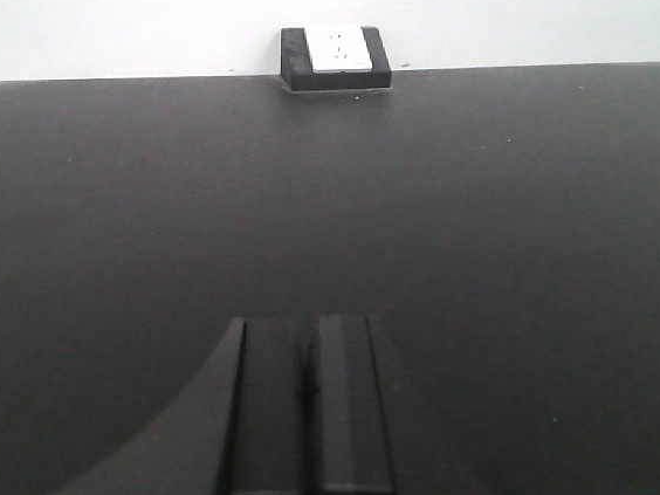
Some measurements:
1. Report the point-to-point distance between the spot at (35, 458) and the spot at (152, 301). Measure in centimetres. Number only.
12.2
2. Give me the direct distance from the spot at (634, 95) to the spot at (196, 71). Measure in centimetres. Number only.
60.5
3. Taking depth into account, what's the distance between the spot at (493, 427) and the spot at (411, 363) in centimetres? Number only.
5.6
4. what is distance of the spot at (493, 427) to the camera
Measure in centimetres. Number only.
30.5
5. For this image, is the camera closer to the spot at (634, 95) or not, when compared with the spot at (35, 458)? Return a boolean.
false
6. Is it the case that the spot at (411, 363) is closer to the camera than the spot at (196, 71)? Return a boolean.
true
7. Is distance camera to the spot at (651, 98) smaller than 100 centimetres? Return a boolean.
true
